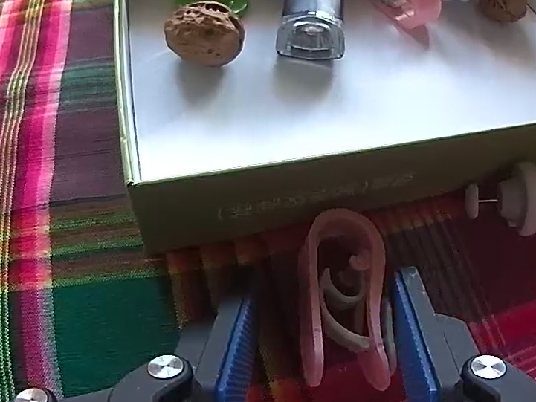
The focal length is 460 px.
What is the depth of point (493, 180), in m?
0.162
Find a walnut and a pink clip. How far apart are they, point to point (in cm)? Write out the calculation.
Walnut: at (202, 32), depth ~ 15.4 cm
Pink clip: at (343, 256), depth ~ 12.7 cm
Difference in the image plane ~ 8.8 cm
Depth difference = 15.4 - 12.7 = 2.7 cm
Straight-line distance = sqrt(difference in the image plane**2 + depth difference**2) = sqrt(8.8**2 + 2.7**2) = 9.2 cm
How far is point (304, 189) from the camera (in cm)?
12.2
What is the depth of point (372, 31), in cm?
20.9
